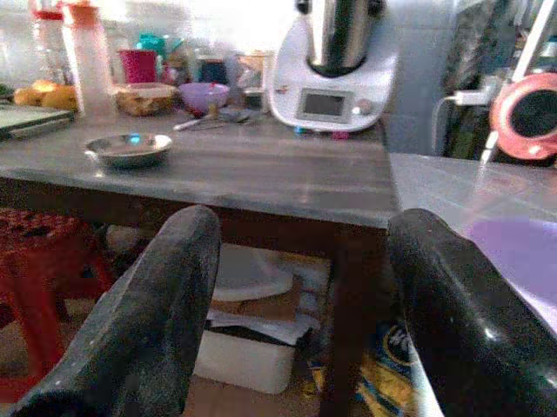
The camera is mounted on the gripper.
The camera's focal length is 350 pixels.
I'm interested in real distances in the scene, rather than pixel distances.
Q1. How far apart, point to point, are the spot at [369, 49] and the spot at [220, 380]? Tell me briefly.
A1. Somewhere around 93.6 centimetres.

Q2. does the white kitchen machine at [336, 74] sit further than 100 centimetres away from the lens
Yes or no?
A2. no

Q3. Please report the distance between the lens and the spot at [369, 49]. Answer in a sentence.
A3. Its depth is about 77.9 centimetres.

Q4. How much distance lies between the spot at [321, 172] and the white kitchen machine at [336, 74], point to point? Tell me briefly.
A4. Looks like 33.8 centimetres.

